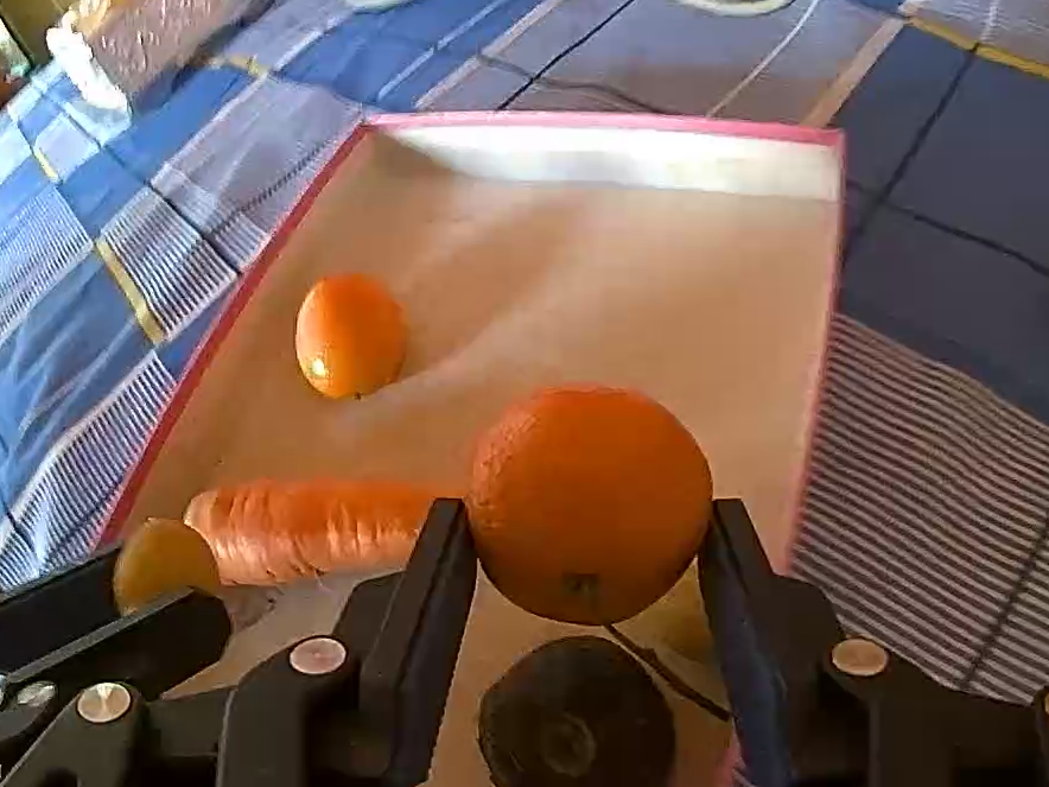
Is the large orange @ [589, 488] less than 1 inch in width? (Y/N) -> N
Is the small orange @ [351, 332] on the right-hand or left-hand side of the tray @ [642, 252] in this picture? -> Left
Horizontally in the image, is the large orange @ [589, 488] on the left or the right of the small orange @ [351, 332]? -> Right
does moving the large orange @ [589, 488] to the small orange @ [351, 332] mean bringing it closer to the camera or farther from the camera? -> Farther
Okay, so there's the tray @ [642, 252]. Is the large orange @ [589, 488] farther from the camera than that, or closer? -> Closer
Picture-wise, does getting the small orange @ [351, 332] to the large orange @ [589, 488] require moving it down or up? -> Down
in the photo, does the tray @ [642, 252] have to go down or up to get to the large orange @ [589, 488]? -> Down
